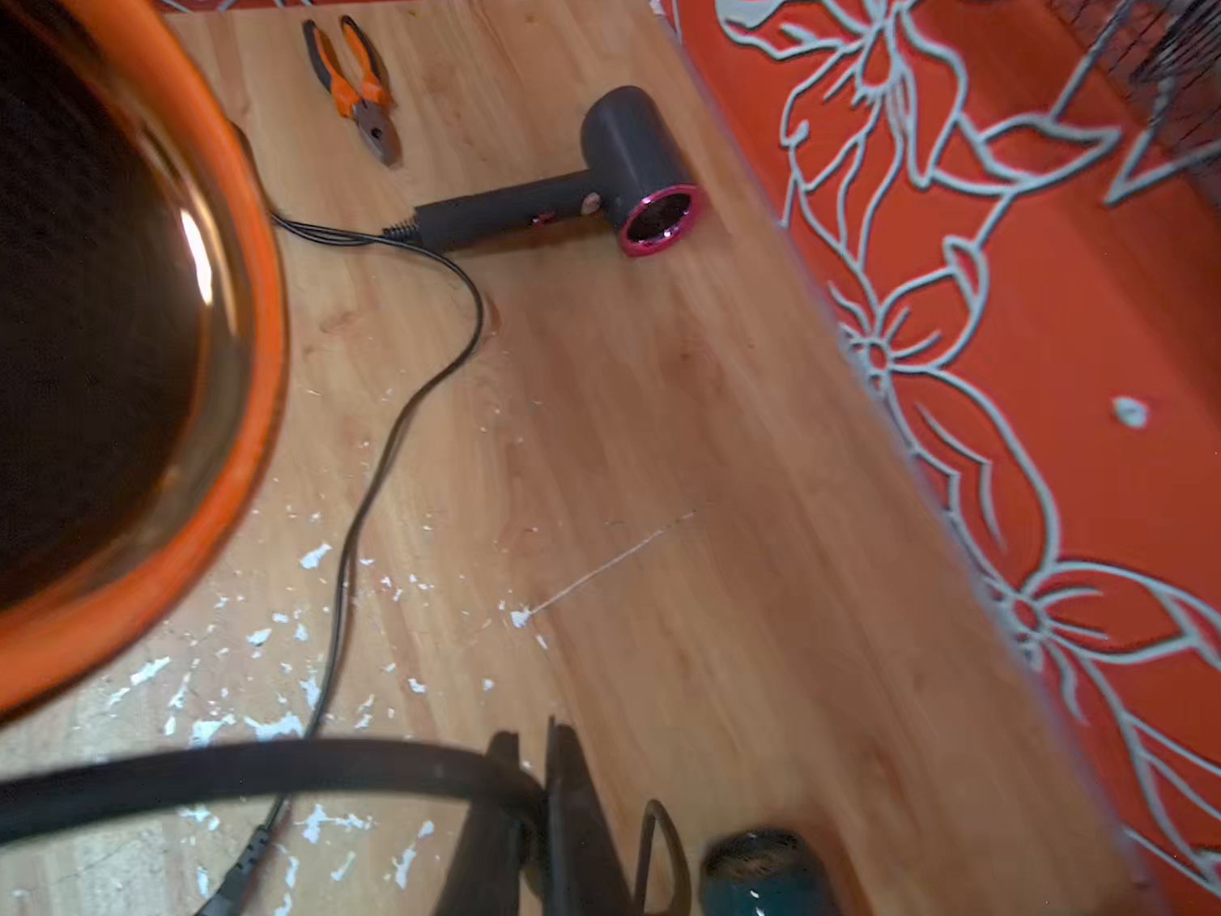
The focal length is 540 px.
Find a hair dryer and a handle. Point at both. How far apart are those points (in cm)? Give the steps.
Hair dryer: at (634, 185), depth ≈ 43.6 cm
Handle: at (456, 222), depth ≈ 43.0 cm
Offset in the image plane ≈ 14.5 cm
Depth offset = 43.6 − 43.0 = 0.6 cm
Total distance = √(offset in the image plane² + depth offset²) = √(14.5² + 0.6²) = 14.5 cm
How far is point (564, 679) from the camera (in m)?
0.360
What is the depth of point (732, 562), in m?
0.411
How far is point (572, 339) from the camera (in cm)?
45.0
